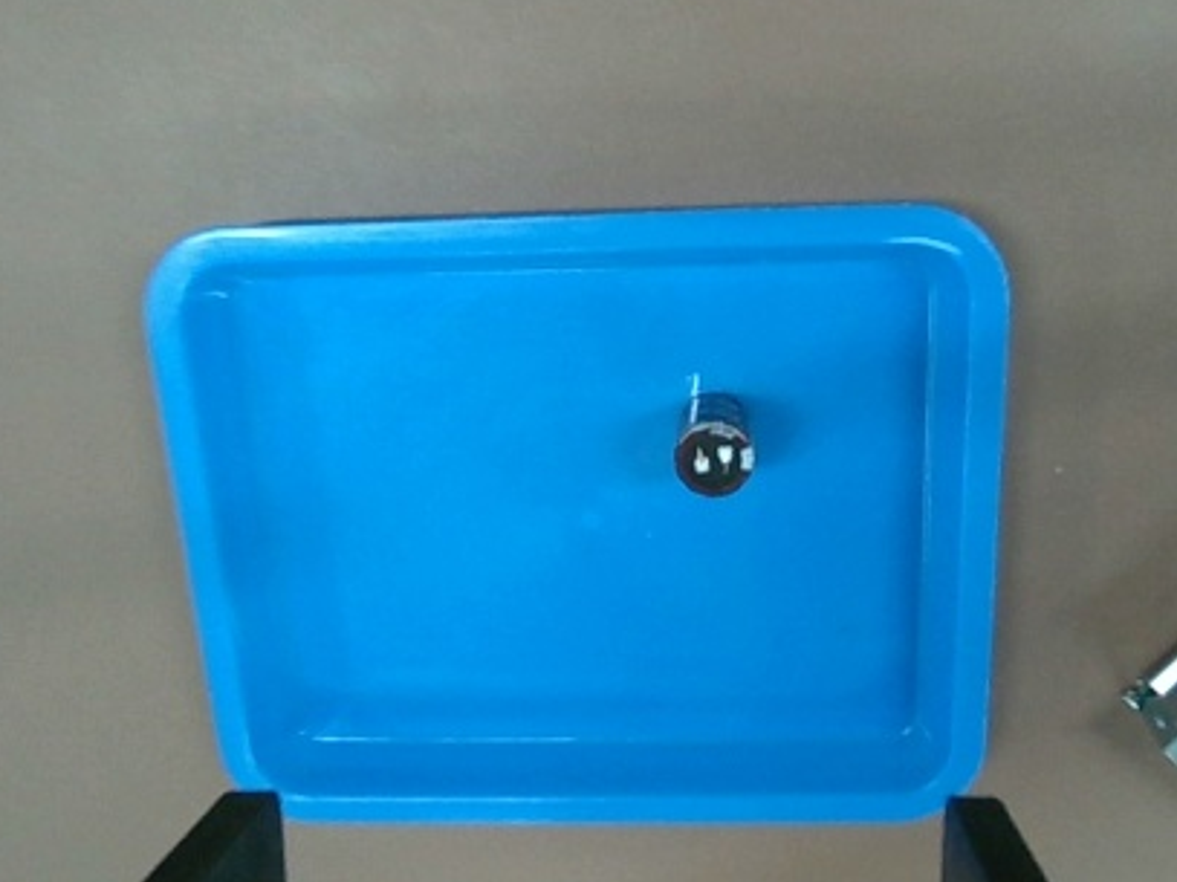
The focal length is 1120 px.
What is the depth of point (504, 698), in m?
0.509
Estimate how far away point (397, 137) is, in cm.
44.1
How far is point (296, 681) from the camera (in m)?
0.507
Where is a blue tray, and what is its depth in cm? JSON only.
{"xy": [478, 611], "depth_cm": 49.7}
